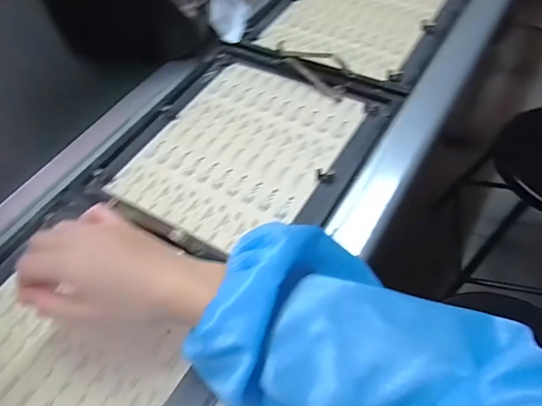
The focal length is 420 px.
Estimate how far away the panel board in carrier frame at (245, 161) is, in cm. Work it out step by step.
Opposite edges: (296, 79), (189, 251)
Real size ≈ 23.9 cm
Size in pixels = √((296 − 189)² + (251 − 79)²) = 203 px
Depth = focal length × real size / size in pixels = 420 × 23.9 / 203 = 49.4 cm
